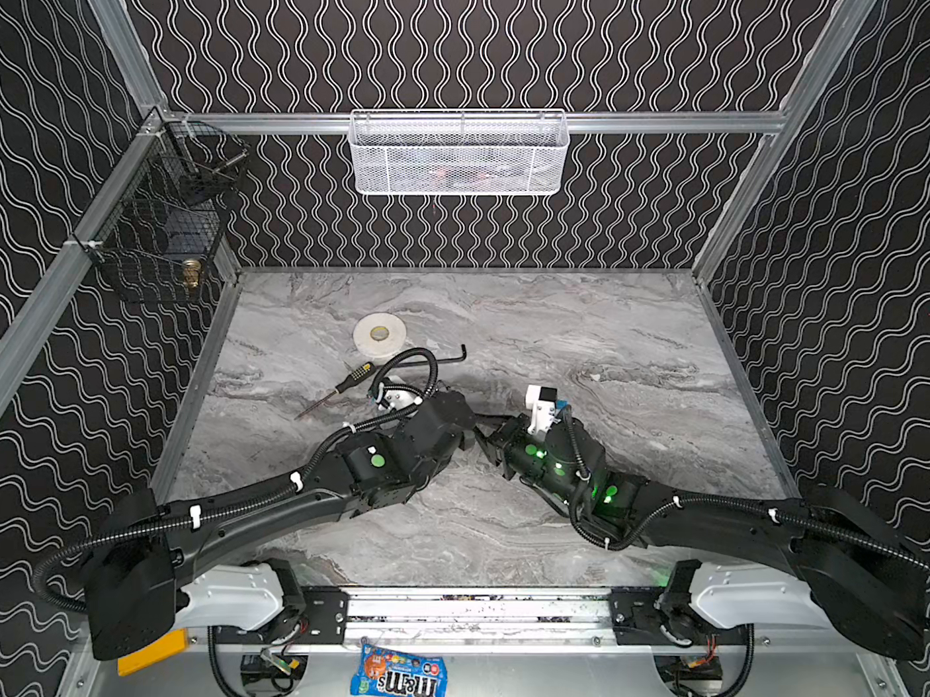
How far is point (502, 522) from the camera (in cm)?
85.1
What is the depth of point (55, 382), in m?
0.693
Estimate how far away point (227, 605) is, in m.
0.551
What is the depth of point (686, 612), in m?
0.646
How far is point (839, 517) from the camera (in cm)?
45.2
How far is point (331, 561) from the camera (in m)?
0.813
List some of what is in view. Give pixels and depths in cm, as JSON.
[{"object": "white tape roll", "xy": [376, 335], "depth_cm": 109.2}, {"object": "brass padlock in basket", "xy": [190, 264], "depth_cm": 82.6}]
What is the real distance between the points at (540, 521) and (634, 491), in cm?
28.7
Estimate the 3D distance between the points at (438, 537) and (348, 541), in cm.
15.4
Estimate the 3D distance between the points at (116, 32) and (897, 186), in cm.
122.9
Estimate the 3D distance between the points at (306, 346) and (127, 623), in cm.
71.7
